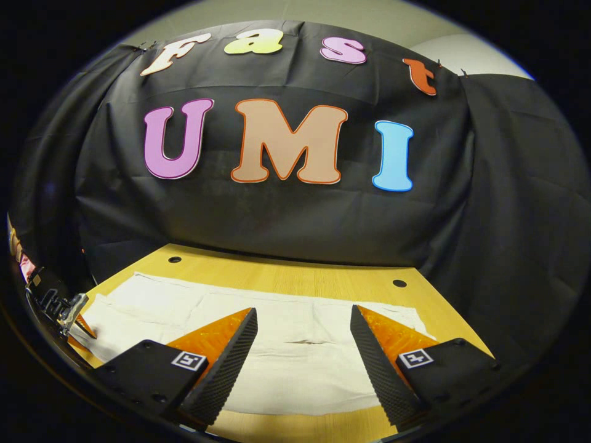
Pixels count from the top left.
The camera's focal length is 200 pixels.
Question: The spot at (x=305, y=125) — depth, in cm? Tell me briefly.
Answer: It's roughly 54 centimetres from the lens.

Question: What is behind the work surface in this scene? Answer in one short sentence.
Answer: A black cloth hangs behind it.

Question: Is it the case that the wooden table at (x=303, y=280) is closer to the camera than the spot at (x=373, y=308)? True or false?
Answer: false

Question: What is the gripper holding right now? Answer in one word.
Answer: Nothing

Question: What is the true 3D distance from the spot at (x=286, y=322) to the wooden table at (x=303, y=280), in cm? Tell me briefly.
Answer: Straight line: 22 centimetres.

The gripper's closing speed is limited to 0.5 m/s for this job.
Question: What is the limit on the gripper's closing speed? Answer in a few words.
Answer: 0.5 m/s

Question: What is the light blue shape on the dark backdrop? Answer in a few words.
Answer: The letter I

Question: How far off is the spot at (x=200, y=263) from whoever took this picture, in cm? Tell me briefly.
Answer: Its depth is about 62 centimetres.

